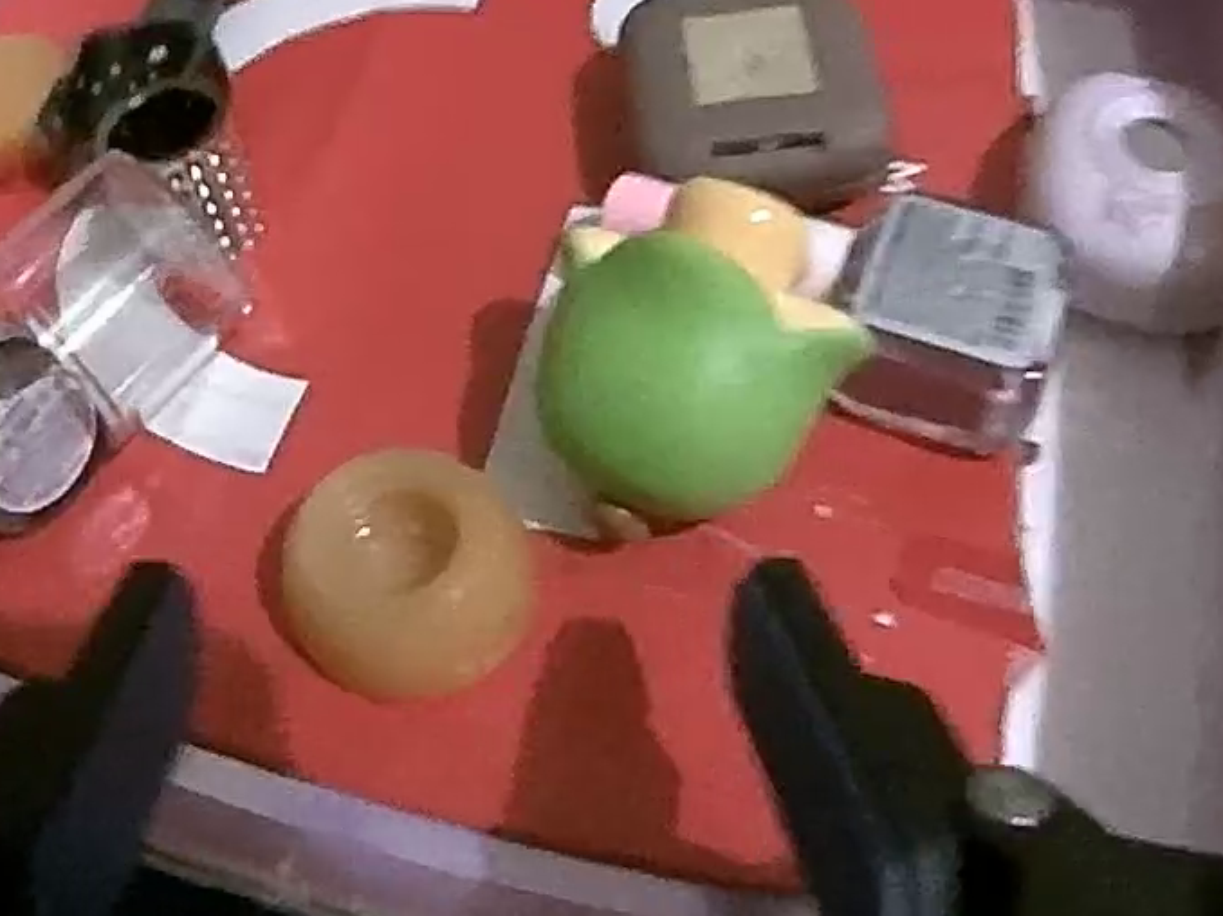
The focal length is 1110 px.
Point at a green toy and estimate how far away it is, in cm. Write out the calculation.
Location: (682, 386)
Edge pixels: (550, 317), (799, 448)
Apparent span = √((799 - 550)² + (448 - 317)²) = 281 px
Physical span ≈ 3.8 cm
Distance from the camera = focal length × physical span / apparent span = 1110 × 3.8 / 281 = 15.0 cm
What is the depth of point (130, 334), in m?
0.182
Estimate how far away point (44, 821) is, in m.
0.069
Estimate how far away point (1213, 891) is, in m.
0.062
